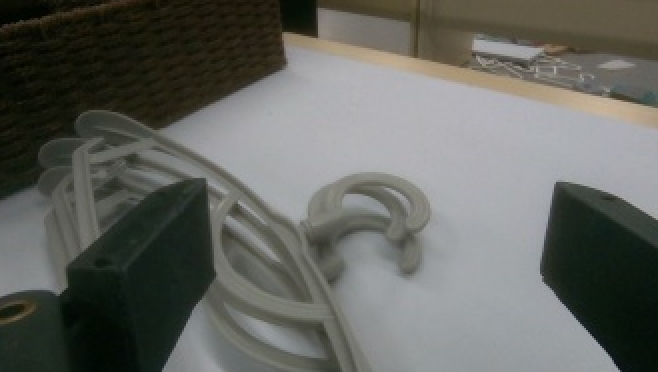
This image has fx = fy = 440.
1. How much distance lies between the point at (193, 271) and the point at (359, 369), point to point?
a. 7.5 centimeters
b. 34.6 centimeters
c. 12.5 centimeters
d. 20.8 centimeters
c. 12.5 centimeters
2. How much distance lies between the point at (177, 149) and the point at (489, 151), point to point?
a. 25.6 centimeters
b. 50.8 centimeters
a. 25.6 centimeters
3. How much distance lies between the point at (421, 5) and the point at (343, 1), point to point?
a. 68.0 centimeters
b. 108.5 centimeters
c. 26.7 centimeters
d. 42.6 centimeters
d. 42.6 centimeters
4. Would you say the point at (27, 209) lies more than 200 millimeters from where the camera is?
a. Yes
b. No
a. Yes
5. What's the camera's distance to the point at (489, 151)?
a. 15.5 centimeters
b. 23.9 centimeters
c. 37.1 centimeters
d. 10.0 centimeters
c. 37.1 centimeters
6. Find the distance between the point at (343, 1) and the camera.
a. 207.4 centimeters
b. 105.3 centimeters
a. 207.4 centimeters
